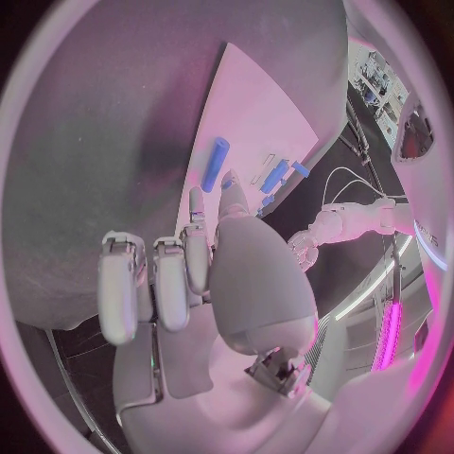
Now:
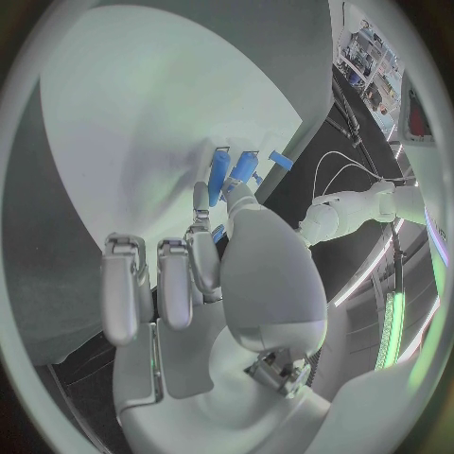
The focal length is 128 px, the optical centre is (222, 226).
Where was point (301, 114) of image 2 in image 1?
[318, 134]
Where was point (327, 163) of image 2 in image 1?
[337, 176]
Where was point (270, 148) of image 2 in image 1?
[293, 159]
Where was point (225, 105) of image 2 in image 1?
[277, 129]
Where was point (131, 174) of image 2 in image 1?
[226, 156]
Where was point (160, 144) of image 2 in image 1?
[244, 144]
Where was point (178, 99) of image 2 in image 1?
[260, 123]
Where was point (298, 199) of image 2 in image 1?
[309, 206]
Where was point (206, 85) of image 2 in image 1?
[273, 118]
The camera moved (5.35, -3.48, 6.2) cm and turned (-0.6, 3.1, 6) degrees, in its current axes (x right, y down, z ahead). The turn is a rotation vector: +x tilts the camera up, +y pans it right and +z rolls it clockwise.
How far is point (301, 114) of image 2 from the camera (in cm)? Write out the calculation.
Match in image 1: (318, 134)
Lens distortion: too large to triangulate
Estimated depth ≈ 20.6 cm
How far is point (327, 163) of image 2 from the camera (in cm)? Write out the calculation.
Match in image 1: (337, 176)
Lens distortion: too large to triangulate
Estimated depth ≈ 51.8 cm
